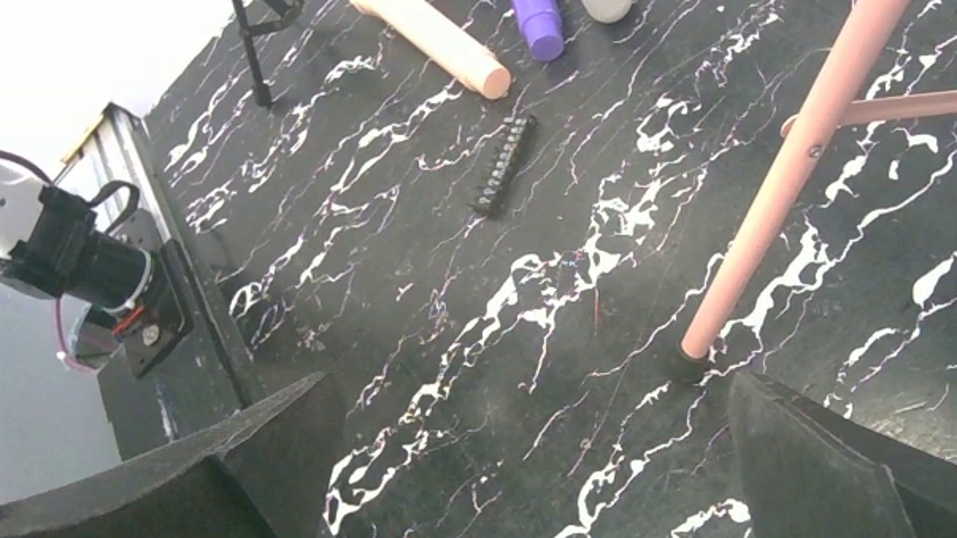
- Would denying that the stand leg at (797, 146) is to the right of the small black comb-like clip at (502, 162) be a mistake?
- yes
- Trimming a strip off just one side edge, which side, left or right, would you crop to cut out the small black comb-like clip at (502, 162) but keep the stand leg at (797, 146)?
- left
